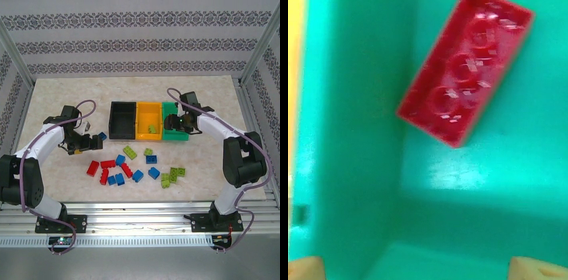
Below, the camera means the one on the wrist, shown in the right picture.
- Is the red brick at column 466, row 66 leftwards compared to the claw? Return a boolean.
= False
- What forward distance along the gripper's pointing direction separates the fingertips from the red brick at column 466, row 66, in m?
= 0.07
